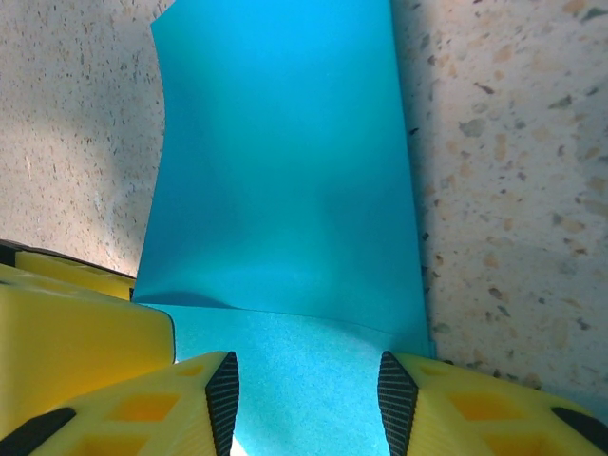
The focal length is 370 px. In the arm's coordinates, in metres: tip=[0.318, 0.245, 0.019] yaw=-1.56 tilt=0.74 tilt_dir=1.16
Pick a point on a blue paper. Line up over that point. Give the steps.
Blue paper: pixel (281, 237)
Going straight down, the gripper lands at: (338, 351)
Error right in the image: about -0.019 m
Error up in the image: about 0.030 m
Image right, in the arm's axes = (cos(yaw), sin(yaw)) = (cos(-1.56), sin(-1.56)) = (0.011, -1.000)
Image up, in the arm's axes = (-sin(yaw), cos(yaw)) = (1.000, 0.011)
Move = error right * image right + error up * image up = -0.019 * (0.011, -1.000) + 0.030 * (1.000, 0.011) = (0.030, 0.019) m
New position = tip + move = (0.318, 0.245) + (0.030, 0.019) = (0.348, 0.264) m
Length of the move = sqrt(0.030^2 + 0.019^2) = 0.036 m
Lined up already (within 0.02 m)? 0.036 >= 0.02, so no
